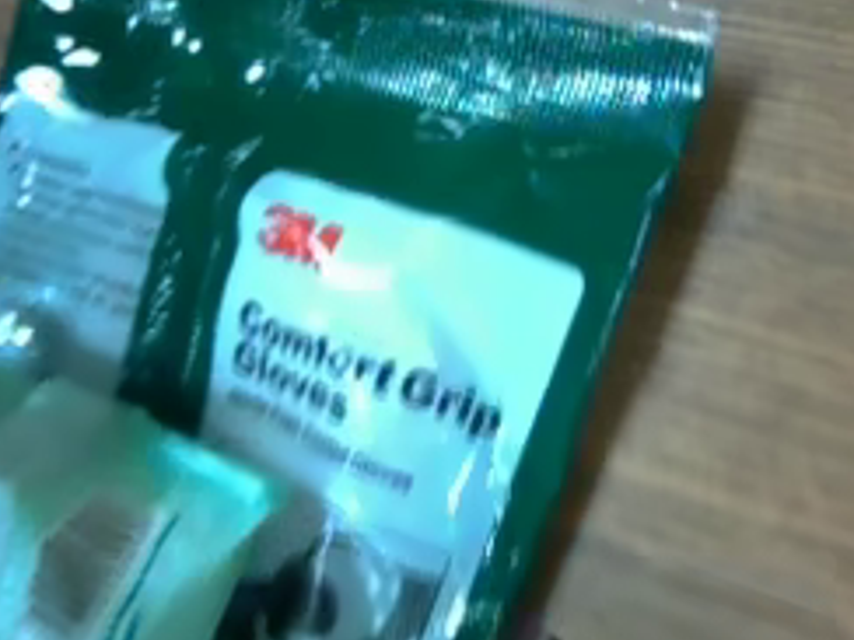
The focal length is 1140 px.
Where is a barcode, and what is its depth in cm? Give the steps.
Location: (92, 550)
Edges: (43, 544), (120, 586)
Apparent span = √((120 − 43)² + (586 − 544)²) = 88 px
True span ≈ 1.4 cm
Distance from the camera = focal length × true span ÷ apparent span = 1140 × 1.4 ÷ 88 = 18.1 cm
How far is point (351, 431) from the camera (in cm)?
17.7
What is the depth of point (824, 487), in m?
0.171
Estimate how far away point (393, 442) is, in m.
0.175
